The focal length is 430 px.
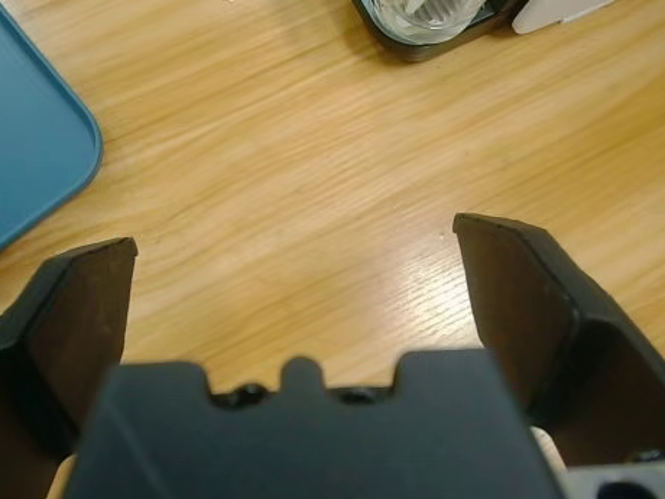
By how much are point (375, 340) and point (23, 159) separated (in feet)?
0.788

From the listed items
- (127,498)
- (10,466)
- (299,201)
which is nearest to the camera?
(127,498)

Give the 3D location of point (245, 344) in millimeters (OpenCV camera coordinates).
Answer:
(-52, 57, 250)

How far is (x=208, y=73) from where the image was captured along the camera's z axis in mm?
277

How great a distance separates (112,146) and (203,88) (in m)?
0.068

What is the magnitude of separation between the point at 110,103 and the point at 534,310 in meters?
0.270

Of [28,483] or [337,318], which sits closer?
[28,483]

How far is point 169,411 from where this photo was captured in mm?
50

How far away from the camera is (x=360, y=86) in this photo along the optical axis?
0.292 metres

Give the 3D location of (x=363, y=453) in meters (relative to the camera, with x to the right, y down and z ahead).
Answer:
(0.003, 0.023, 0.047)

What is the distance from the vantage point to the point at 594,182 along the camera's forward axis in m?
0.307

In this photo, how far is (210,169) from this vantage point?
0.266m

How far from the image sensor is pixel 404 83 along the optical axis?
0.297 metres

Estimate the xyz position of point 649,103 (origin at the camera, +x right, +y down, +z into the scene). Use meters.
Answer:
(0.221, -0.102, 0.325)

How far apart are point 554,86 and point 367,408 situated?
32.8cm

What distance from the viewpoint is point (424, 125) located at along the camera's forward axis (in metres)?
0.294

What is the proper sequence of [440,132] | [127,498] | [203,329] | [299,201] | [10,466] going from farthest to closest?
[440,132]
[299,201]
[203,329]
[10,466]
[127,498]

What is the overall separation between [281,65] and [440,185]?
130 mm

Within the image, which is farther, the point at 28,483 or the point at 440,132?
the point at 440,132

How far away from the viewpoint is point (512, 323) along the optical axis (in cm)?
9.6

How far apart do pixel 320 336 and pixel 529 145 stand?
0.621 feet

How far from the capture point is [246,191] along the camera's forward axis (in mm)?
267
